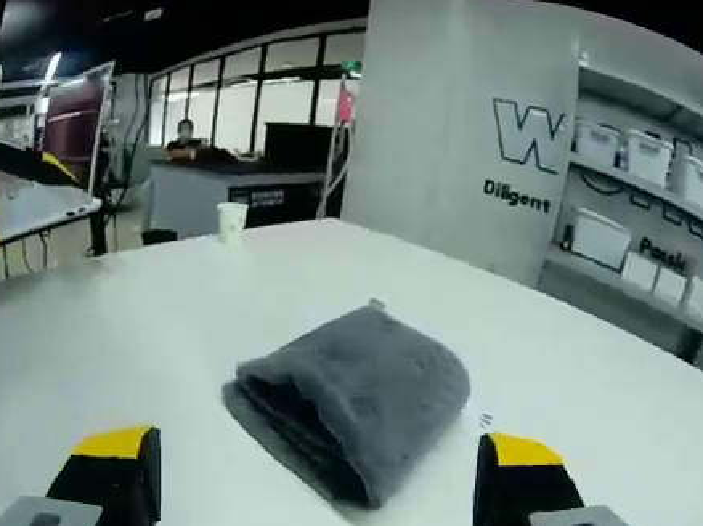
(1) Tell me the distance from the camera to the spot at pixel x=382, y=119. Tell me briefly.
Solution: About 2.66 m.
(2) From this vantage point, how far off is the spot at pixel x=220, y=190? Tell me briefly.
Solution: Close to 2.20 m.
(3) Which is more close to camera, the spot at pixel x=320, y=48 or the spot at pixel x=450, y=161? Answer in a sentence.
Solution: That would be the spot at pixel x=450, y=161.
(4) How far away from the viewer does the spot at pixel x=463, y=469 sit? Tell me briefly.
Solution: Approximately 0.28 m.
